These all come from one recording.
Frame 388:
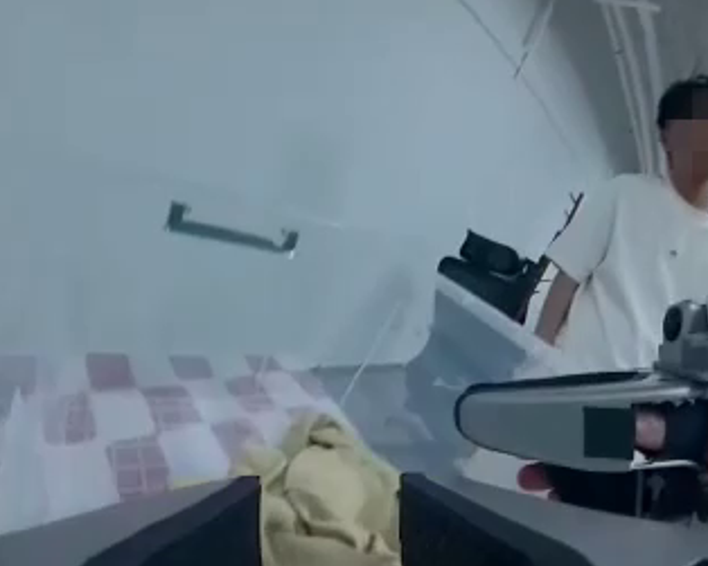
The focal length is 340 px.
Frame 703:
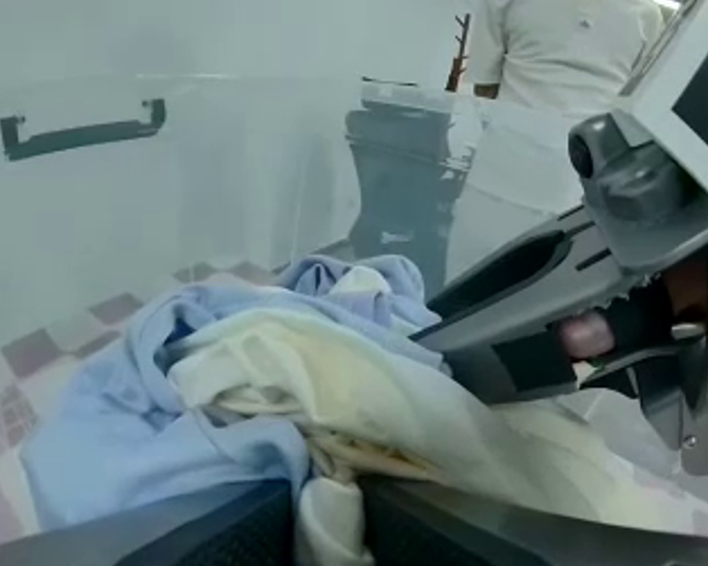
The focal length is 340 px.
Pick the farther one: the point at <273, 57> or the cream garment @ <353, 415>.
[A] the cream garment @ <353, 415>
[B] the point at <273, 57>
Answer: [B]
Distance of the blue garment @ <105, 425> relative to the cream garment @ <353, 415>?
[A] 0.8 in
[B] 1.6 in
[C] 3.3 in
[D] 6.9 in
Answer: [C]
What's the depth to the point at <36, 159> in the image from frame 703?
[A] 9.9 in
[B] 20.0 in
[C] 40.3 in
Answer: [A]
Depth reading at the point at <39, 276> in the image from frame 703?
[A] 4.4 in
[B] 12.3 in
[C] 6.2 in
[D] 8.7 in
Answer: [B]
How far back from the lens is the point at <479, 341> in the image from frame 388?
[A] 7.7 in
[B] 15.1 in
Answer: [B]
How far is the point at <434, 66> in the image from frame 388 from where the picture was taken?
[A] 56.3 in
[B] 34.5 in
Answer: [A]
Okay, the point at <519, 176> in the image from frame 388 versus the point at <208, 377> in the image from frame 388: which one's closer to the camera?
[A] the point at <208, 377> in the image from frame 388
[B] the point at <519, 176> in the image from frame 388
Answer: [A]
